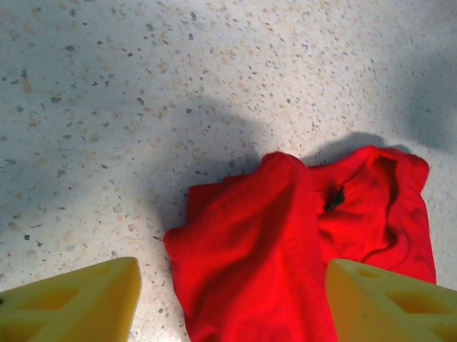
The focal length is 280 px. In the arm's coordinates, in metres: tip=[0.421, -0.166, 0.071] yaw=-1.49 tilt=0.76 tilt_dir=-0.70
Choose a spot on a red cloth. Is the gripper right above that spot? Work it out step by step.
Red cloth: at (254, 249)
Spot straight below the gripper: (183, 248)
Error right in the picture ≈ 0.031 m
Error up in the picture ≈ -0.002 m
Picture right, in the arm's axes = (cos(yaw), sin(yaw)) = (cos(-1.49), sin(-1.49)) = (0.081, -0.997)
Picture up, in the arm's axes = (-sin(yaw), cos(yaw)) = (0.997, 0.081)
Move = error right * picture right + error up * picture up = 0.031 * (0.081, -0.997) + (-0.002) * (0.997, 0.081) = (0.001, -0.031) m
New position = tip + move = (0.421, -0.166) + (0.001, -0.031) = (0.422, -0.197) m
Length of the move = sqrt(0.001^2 + (-0.031)^2) = 0.031 m
Lined up (within 0.02 m)? 0.031 >= 0.02, so no
